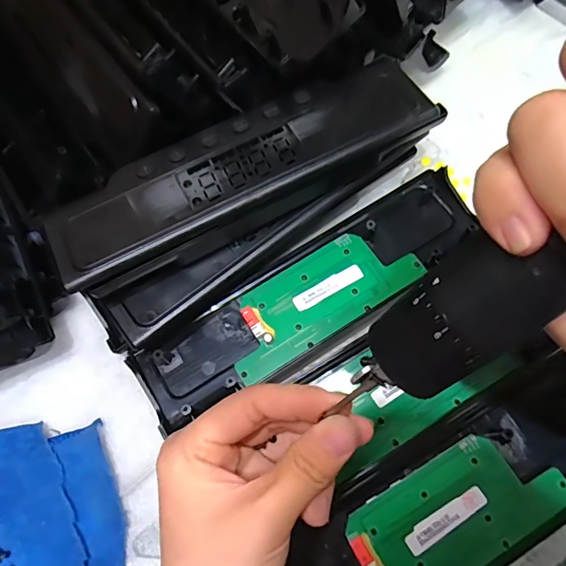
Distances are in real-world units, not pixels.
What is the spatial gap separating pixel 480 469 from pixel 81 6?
1.189 feet

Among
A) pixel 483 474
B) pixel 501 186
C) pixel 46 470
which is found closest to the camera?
pixel 501 186

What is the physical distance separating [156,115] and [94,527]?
24.5cm

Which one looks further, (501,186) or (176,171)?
(176,171)

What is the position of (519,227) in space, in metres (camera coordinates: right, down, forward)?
(0.061, -0.014, 0.118)

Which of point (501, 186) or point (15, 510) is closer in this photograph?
point (501, 186)

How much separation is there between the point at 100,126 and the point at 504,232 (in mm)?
271

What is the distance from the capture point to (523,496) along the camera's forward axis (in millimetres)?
247

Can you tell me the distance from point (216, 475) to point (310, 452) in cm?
4.1

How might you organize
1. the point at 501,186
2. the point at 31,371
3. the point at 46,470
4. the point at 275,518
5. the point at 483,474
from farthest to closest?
the point at 31,371
the point at 46,470
the point at 483,474
the point at 275,518
the point at 501,186

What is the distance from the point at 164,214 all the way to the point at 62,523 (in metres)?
0.187

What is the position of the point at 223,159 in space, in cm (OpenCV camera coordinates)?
(-3.6, -7.5, 27.9)

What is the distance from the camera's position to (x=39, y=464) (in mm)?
278

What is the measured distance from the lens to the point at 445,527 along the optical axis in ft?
0.803

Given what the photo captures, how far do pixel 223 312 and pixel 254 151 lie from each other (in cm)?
10.6

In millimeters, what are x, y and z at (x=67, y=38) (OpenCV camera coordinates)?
(-141, -160, 302)

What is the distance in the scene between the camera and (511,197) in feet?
0.392

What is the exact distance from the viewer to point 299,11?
302 millimetres

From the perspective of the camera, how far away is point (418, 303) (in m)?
0.147

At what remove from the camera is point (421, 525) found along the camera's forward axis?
24.5 cm

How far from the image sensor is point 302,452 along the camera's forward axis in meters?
0.188

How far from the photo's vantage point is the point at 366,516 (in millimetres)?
249
